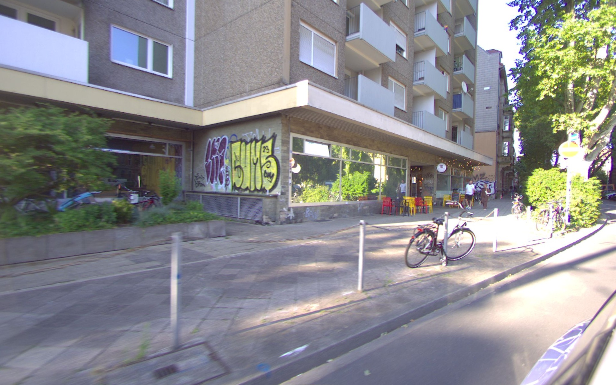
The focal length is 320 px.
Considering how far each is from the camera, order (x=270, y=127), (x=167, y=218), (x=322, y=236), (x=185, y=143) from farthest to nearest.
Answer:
1. (x=185, y=143)
2. (x=270, y=127)
3. (x=322, y=236)
4. (x=167, y=218)

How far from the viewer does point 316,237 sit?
7986 millimetres

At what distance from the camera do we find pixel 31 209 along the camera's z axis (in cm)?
646

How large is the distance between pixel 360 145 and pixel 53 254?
11.3 metres

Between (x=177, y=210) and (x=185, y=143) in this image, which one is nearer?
(x=177, y=210)

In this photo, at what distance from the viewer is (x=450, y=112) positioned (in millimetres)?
23617

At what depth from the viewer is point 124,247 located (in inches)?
245

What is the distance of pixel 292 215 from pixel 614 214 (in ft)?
67.5

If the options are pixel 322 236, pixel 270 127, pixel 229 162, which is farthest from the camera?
pixel 229 162

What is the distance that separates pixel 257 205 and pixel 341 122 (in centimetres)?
432

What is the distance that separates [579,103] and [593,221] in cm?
1509

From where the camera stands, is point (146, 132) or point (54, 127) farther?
point (146, 132)

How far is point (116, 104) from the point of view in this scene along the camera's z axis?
1029 centimetres

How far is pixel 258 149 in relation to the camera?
11037 millimetres

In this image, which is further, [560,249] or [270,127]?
[270,127]

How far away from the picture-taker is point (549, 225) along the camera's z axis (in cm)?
1041

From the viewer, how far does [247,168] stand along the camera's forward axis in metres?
11.4

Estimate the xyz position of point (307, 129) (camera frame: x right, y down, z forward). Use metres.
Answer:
(0.11, -2.02, 11.26)

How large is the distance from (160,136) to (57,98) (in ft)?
12.5

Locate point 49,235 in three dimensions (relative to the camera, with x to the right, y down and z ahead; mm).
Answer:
(-4267, 746, 5348)

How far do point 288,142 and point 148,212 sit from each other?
198 inches

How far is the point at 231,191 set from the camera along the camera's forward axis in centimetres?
1189

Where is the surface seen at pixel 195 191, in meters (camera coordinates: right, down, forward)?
(-4.38, 0.11, 12.90)
